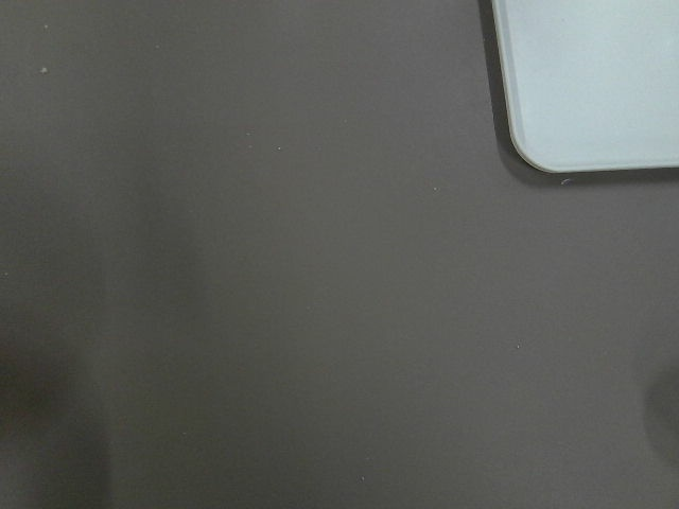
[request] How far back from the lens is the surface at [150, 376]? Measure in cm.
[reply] around 33.0 centimetres
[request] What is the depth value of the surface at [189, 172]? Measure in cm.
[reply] around 35.2 centimetres
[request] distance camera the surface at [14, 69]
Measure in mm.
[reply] around 350 millimetres
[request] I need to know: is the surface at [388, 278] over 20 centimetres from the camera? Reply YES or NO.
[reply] YES
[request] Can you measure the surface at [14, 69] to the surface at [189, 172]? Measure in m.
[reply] around 0.145 metres
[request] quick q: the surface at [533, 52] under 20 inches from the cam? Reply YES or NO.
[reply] YES
